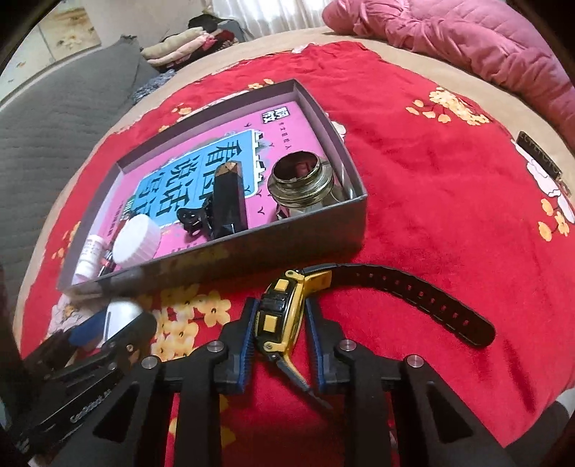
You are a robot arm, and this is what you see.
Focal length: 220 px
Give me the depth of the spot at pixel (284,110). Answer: 9 inches
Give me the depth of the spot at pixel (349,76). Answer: 10 inches
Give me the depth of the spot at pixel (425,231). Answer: 4 inches
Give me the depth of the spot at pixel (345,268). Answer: 4 inches
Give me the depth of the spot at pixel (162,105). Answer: 17 inches
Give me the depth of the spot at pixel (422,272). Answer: 4 inches
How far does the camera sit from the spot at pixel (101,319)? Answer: 5 inches
